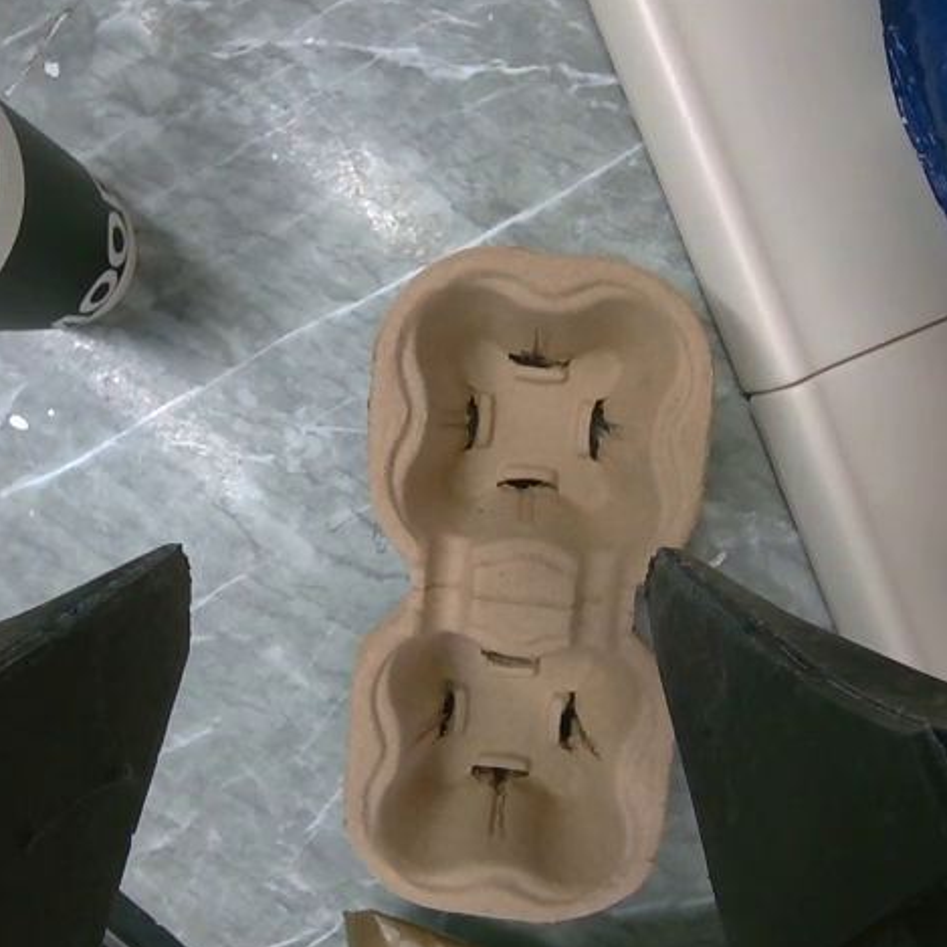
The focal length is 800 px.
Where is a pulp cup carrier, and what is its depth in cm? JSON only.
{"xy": [532, 594], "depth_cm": 24.8}
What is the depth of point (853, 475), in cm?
27.6
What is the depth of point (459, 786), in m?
0.294
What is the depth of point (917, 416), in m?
0.276
